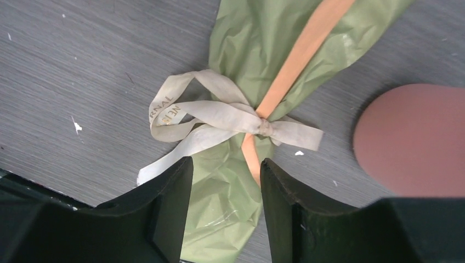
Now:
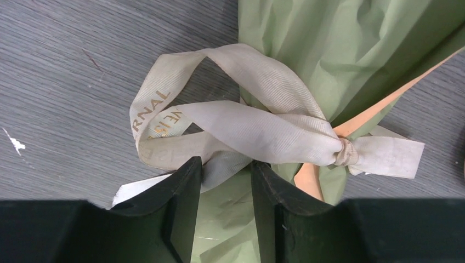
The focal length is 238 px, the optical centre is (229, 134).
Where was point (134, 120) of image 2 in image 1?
[151, 112]
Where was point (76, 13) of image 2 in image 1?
[124, 53]
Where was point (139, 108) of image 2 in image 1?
[154, 106]
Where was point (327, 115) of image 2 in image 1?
[252, 103]
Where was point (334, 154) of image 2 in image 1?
[258, 127]
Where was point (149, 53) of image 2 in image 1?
[162, 74]
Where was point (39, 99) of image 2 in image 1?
[95, 99]
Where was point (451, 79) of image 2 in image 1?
[336, 94]
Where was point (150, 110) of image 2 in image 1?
[161, 107]
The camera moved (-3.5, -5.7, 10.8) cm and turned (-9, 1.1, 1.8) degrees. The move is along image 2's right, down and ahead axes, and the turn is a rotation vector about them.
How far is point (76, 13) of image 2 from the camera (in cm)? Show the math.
In image 1: (124, 53)
Lens distortion: small
Corrected for the turn = (124, 53) rotated by (9, -1.1, -1.8) degrees = (108, 11)
Parallax in x = 108 − 76 = 32 px
Pixels from centre = 108 − 229 = -121 px
Depth = (focal length × move right − pixels from centre × move ahead) / parallax = (238 × (-3.5) − (-121) × 10.8) / 32 = (-833 − (-1306.8)) / 32 = 473.8 / 32 = 14.8 cm
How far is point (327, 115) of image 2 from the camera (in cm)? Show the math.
In image 1: (252, 103)
Lens distortion: small
Corrected for the turn = (252, 103) rotated by (9, -1.1, -1.8) degrees = (246, 63)
Parallax in x = 246 − 327 = -81 px
Pixels from centre = 246 − 229 = 17 px
Depth = (focal length × move right − pixels from centre × move ahead) / parallax = (238 × (-3.5) − 17 × 10.8) / (-81) = (-833 − 183.6) / (-81) = -1016.6 / (-81) = 12.6 cm
